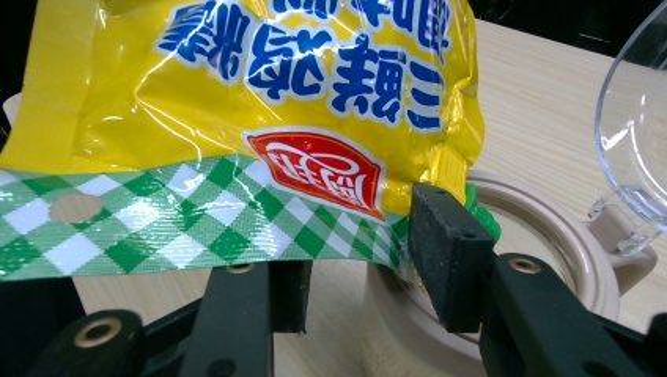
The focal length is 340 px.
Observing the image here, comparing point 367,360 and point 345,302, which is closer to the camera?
point 367,360

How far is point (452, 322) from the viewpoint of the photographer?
0.237ft

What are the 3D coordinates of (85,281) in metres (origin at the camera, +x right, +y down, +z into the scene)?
(-0.155, 0.059, 0.213)

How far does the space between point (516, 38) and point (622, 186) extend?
45.2cm

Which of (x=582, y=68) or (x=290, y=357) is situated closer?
(x=290, y=357)

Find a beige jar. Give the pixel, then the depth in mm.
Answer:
(551, 236), 124 mm

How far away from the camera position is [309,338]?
0.187 metres

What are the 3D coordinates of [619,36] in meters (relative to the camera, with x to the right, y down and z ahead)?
(1.327, -0.702, 1.576)

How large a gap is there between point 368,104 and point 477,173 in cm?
6.5

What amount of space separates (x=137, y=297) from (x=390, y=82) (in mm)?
195

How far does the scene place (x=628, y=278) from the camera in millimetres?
129

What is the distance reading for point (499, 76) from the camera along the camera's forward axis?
1.309 ft

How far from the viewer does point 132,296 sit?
206mm

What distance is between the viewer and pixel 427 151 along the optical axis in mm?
102

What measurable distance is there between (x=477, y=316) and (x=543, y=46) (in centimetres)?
51.2

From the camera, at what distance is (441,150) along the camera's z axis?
0.331 ft

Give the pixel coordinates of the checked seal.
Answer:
(195, 212)

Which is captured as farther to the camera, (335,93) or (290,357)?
(290,357)

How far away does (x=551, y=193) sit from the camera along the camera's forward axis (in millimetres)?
263
